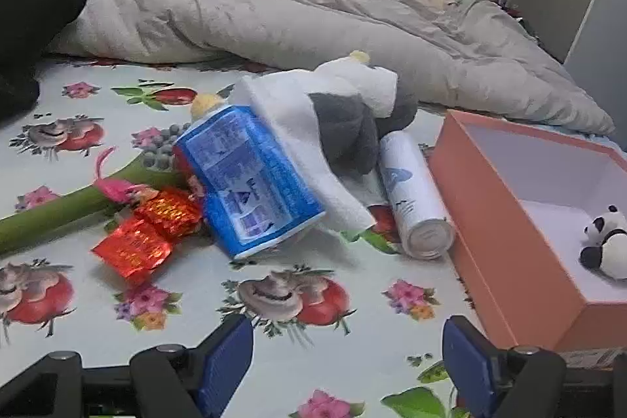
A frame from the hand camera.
Question: Swinging the camera left or right: which one points it more away from the small panda plush at (612, 249)?
Answer: left

Question: Say someone nudges the small panda plush at (612, 249) straight away from the middle of the picture. Would it slide right or left?
Answer: right

